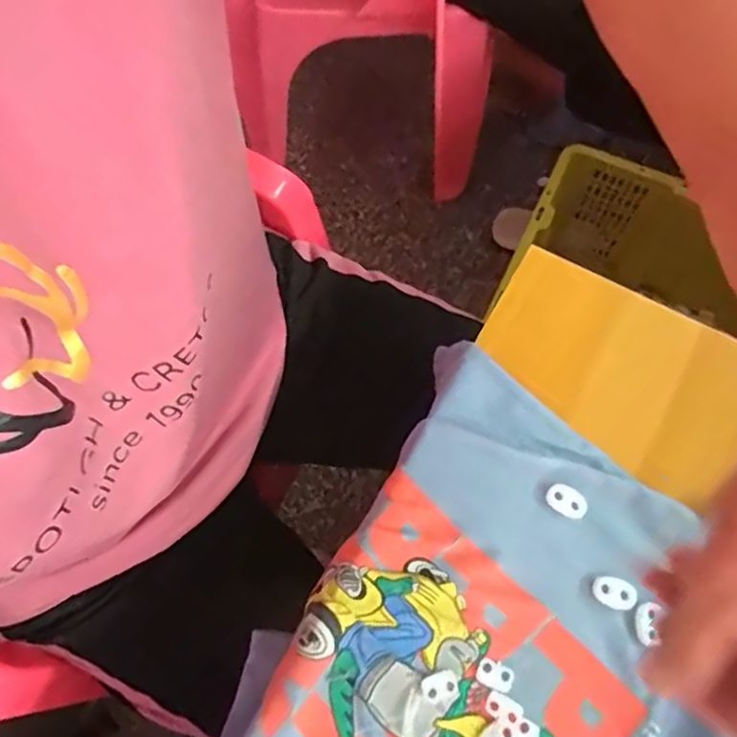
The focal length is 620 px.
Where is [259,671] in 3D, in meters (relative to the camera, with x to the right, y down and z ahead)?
(-0.076, 0.212, 0.436)

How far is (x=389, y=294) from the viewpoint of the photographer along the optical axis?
21.17 inches

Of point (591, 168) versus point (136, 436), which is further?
point (591, 168)

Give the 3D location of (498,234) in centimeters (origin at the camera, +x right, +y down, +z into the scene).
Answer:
(20.8, -21.4, 99.8)

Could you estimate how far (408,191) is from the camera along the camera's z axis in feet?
3.435

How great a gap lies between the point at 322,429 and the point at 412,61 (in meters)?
0.734

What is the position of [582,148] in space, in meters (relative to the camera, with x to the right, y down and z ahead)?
(0.268, -0.275, 0.779)

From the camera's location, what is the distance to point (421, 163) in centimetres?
105.3

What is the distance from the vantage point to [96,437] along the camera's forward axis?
0.275 meters

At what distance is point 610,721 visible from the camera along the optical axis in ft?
1.054

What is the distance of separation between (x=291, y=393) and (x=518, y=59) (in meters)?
0.657

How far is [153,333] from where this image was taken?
25.9 cm

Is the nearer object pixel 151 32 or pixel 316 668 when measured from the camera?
pixel 151 32

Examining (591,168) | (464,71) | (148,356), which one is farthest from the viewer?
(464,71)

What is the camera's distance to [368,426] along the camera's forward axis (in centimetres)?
53.7

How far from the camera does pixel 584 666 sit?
33.3 centimetres

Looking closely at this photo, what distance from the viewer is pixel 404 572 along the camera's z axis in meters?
0.350

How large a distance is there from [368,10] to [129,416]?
65.4 cm

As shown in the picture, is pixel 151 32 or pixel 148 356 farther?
pixel 148 356

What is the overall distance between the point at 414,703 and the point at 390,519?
0.313 feet

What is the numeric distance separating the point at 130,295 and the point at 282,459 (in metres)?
0.332

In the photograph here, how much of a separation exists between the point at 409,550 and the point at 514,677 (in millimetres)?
84

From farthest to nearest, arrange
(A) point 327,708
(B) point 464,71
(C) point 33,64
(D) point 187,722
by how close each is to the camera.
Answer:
(B) point 464,71 > (D) point 187,722 > (A) point 327,708 > (C) point 33,64
